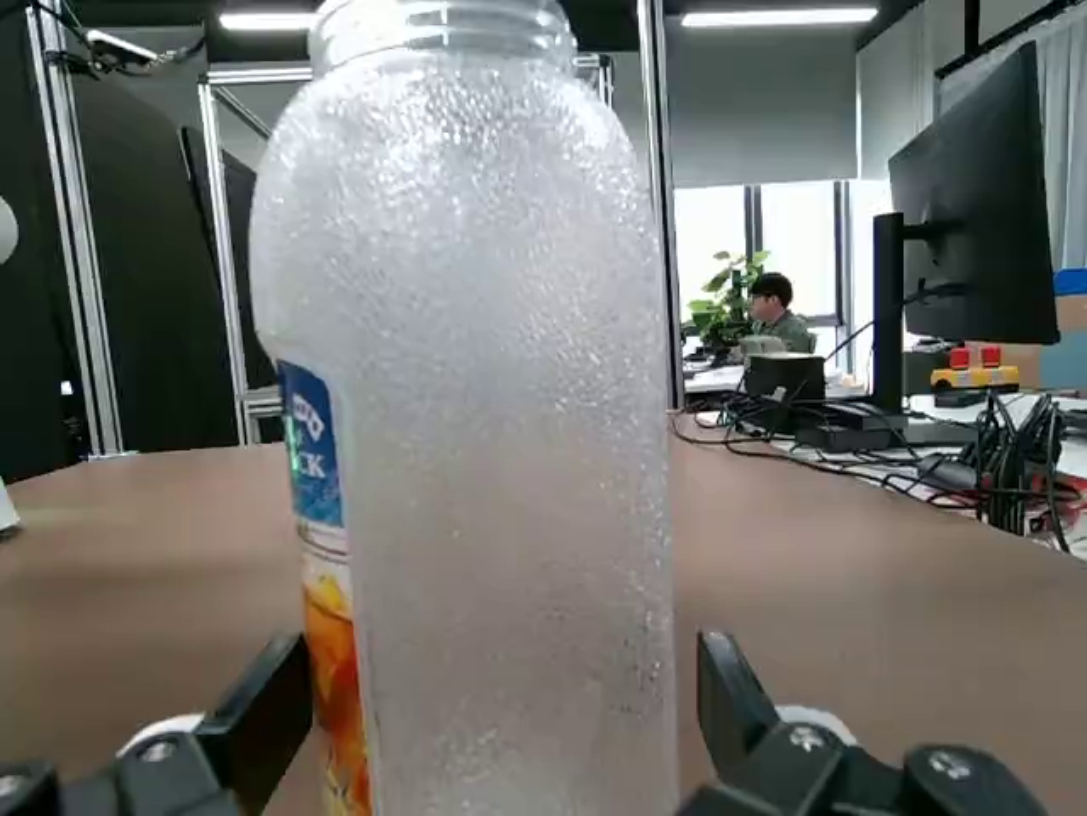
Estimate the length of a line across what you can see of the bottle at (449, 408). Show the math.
True span ~ 7.1 cm
Edges: (286, 414), (665, 402)
Apparent span = sqrt((665 - 286)**2 + (414 - 402)**2) = 379 px
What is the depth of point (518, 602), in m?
0.119
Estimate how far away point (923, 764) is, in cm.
9.3
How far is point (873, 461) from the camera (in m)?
0.793
